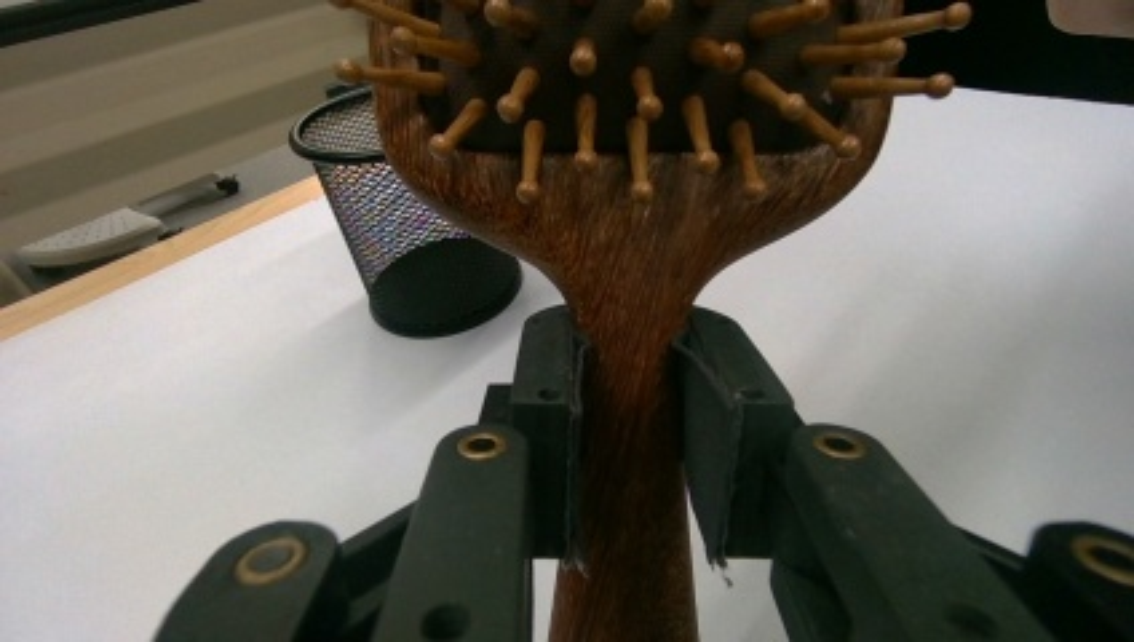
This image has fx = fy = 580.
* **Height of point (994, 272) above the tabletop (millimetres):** 0
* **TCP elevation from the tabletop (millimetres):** 101
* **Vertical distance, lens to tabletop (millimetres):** 179
